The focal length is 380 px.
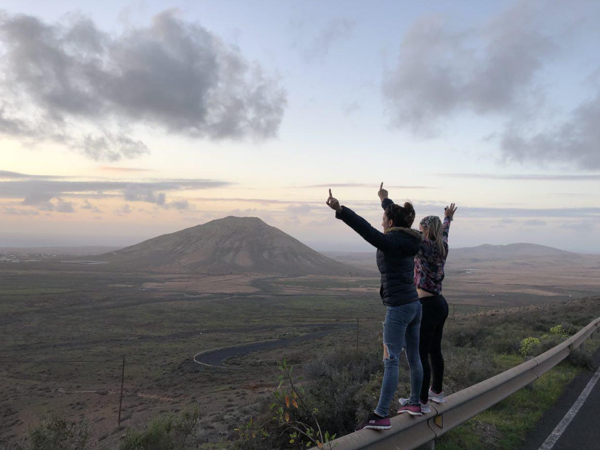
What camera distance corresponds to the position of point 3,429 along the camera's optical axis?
55.6 feet

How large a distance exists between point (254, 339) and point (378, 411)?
42153 mm

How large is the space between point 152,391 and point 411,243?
76.3ft

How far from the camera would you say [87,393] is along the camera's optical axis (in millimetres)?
22510

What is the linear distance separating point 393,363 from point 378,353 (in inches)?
331

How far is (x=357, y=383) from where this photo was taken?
7627 millimetres

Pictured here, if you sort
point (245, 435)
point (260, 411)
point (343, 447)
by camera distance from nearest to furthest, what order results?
point (343, 447), point (245, 435), point (260, 411)

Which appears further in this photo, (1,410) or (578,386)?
(1,410)

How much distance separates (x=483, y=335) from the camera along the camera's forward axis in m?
14.6

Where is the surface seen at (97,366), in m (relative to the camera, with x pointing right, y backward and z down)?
(-16.54, -31.28, 11.60)

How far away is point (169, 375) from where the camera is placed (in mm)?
27286

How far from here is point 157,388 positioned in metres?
23.4

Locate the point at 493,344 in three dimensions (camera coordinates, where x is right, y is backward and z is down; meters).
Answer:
(5.85, -11.61, 3.64)

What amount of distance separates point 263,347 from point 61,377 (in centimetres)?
1713

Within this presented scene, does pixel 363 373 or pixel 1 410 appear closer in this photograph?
pixel 363 373

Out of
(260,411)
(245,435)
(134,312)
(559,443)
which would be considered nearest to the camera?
(559,443)

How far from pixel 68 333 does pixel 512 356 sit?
5323 cm

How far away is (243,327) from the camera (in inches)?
2076

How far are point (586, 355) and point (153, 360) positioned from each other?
106ft

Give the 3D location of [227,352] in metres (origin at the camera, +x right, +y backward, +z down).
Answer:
(-6.88, -36.43, 12.14)

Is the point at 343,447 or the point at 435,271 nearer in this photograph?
the point at 343,447

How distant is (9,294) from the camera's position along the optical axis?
3046 inches

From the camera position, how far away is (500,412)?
5.57 metres
